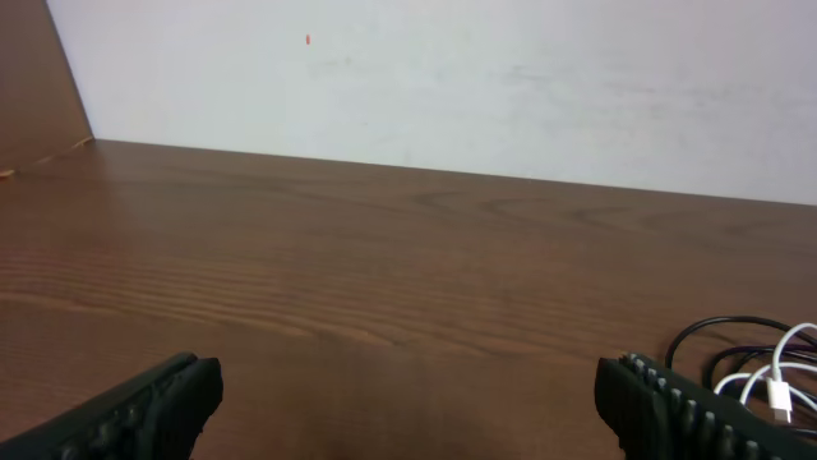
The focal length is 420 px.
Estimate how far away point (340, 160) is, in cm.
63.5
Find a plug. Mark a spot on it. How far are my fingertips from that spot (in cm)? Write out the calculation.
Where the fingertips would meet: pixel (407, 377), depth ~ 9.5 cm
Plug: pixel (775, 385), depth ~ 25.7 cm
Ahead = object depth - fingertip depth = 25.7 - 9.5 = 16.2 cm
Right of the fingertips ~ 22.9 cm
Down from the fingertips ~ 6.3 cm
Distance = sqrt(ahead**2 + right**2 + down**2) = sqrt(16.2**2 + 22.9**2 + 6.3**2) = 28.7 cm
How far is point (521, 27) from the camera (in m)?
0.52
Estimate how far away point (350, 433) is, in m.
0.26
